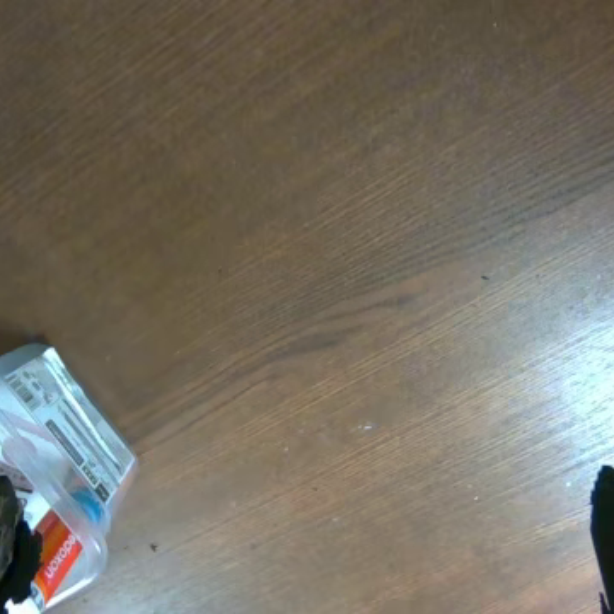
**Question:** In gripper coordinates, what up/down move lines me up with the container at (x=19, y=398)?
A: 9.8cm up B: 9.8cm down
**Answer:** B

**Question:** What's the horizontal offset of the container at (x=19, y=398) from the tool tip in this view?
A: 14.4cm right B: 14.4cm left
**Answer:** B

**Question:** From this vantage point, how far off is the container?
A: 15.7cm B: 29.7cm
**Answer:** B

